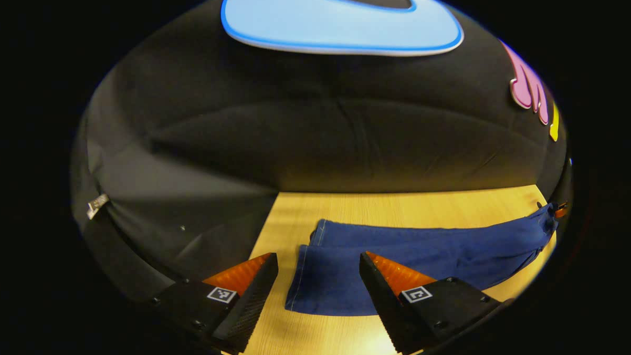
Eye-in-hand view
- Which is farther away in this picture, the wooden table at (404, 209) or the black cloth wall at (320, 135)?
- The more distant is the wooden table.
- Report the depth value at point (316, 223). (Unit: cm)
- It's about 37.6cm away.
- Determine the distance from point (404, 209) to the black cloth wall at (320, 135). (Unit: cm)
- Best guess: 29.6cm.
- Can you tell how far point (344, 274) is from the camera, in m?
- Maybe 0.259m.
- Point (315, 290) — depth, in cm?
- It's about 23.8cm away.
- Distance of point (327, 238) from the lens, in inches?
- I'd say 13.0in.
